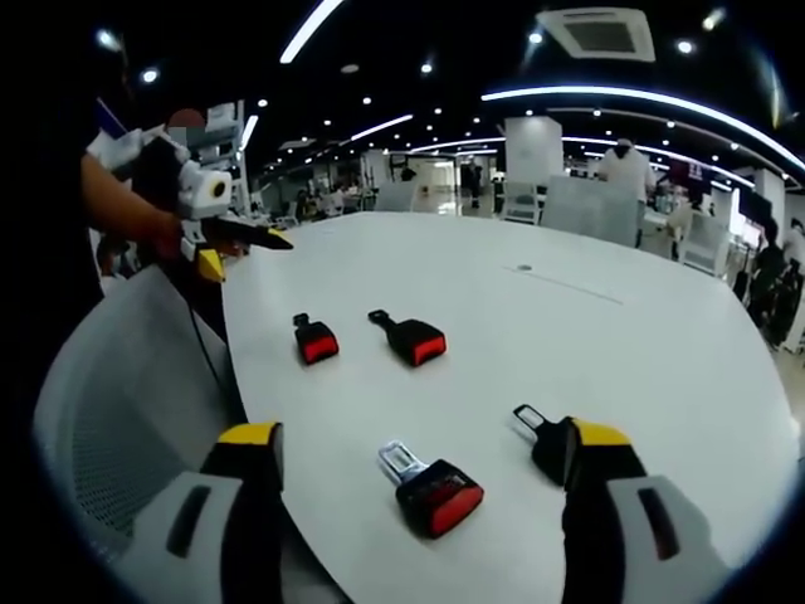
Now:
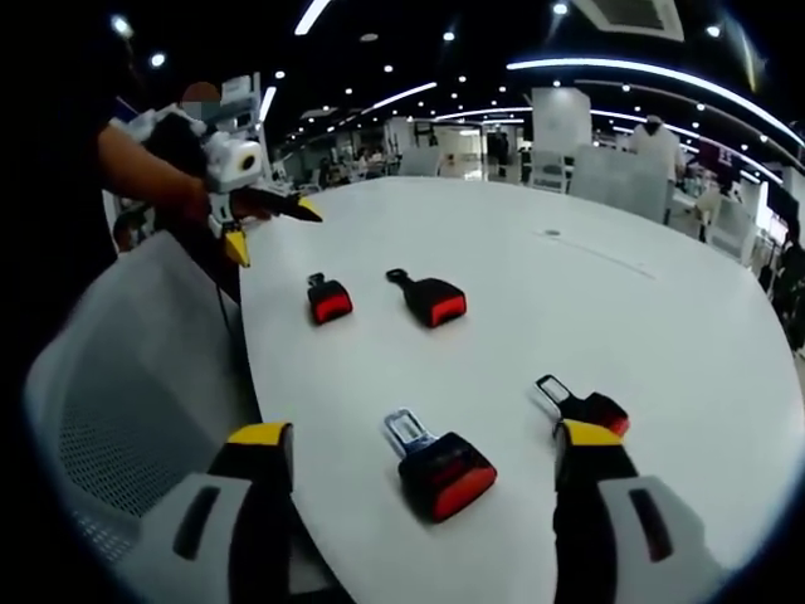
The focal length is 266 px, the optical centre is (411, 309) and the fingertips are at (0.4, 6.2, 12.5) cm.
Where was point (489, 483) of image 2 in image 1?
[478, 501]
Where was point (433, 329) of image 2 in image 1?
[416, 367]
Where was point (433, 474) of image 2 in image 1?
[427, 496]
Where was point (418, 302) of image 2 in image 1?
[400, 343]
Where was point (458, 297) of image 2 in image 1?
[438, 338]
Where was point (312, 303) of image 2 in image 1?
[300, 344]
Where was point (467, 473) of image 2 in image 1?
[457, 494]
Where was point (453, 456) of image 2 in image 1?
[443, 480]
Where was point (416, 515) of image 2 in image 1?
[414, 534]
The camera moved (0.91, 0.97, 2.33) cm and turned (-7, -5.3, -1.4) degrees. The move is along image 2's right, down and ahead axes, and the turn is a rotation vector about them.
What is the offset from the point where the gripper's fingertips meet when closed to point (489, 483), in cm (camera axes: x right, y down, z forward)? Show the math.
Same point in image 1: (478, 501)
Lens distortion: too large to triangulate
Estimated depth: about 13.6 cm
Right of the camera: about 4.9 cm
Down from the camera: about 11.0 cm
From the fingertips = (right, down, depth) - fingertips = (4.9, 11.0, 13.6) - (0.4, 6.2, 12.5) = (4.5, 4.8, 1.1) cm
Between the fingers? no
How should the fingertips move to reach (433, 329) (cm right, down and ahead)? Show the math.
Same point in image 1: (416, 367)
Lens distortion: small
With the camera's turn undone = (416, 367) rotated by (7, 5.3, 1.4) degrees = (439, 334)
Shift in x = 439 - 433 = 6 px, too small to triangulate
Estimated depth: about 29.2 cm
Right of the camera = (x - centre x) * depth / focal length = (433 - 411) * 29.2 / 266 = 2.4 cm
Down from the camera = (y - centre y) * depth / focal length = (329 - 309) * 29.2 / 266 = 2.2 cm
From the fingertips = (right, down, depth) - fingertips = (2.4, 2.2, 29.2) - (0.4, 6.2, 12.5) = (2.0, -4.0, 16.7) cm
Between the fingers? no
